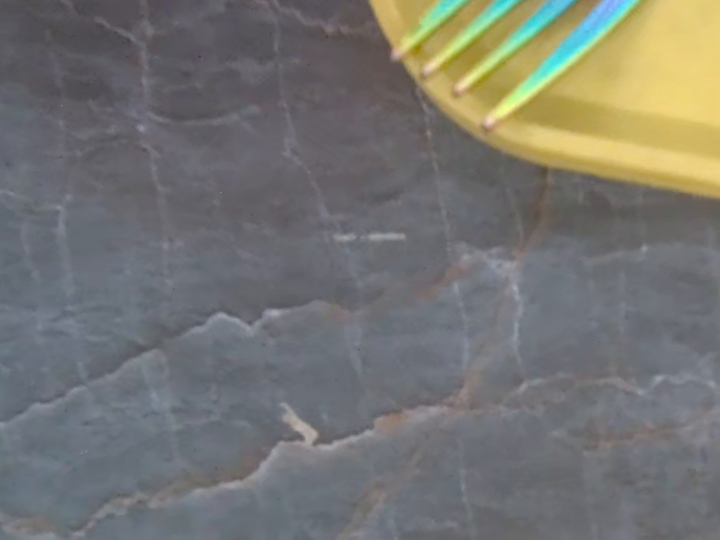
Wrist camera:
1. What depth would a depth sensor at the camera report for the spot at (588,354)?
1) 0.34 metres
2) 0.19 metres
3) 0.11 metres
3)
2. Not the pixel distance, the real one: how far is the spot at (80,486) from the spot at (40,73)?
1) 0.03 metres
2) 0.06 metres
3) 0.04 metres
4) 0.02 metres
2)
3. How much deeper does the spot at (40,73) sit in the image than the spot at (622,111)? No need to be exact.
0.03 metres
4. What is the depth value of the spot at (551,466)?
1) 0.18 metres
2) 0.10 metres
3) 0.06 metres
2)
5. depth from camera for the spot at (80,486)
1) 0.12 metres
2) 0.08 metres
1)
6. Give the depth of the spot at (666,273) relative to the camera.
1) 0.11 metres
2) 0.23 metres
1)
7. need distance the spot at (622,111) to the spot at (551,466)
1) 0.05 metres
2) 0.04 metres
1)
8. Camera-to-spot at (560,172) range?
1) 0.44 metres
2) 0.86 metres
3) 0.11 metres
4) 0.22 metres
3)
